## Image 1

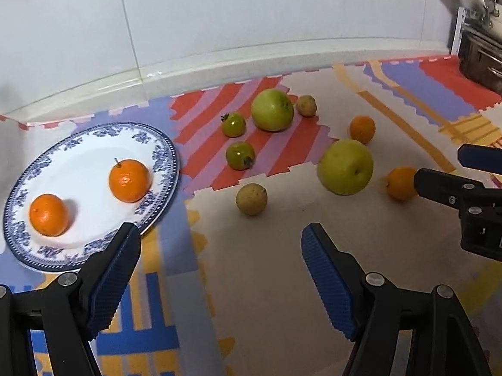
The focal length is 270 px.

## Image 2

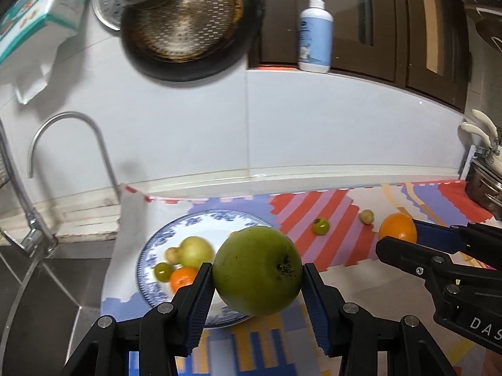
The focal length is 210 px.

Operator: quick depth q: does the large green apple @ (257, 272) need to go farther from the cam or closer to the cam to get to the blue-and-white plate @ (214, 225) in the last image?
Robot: Farther.
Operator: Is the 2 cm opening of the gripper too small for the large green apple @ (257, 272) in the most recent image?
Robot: Yes.
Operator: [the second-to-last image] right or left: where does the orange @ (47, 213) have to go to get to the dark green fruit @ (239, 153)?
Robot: Right.
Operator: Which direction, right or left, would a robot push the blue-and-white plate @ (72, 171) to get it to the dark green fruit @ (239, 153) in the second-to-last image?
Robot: Right.
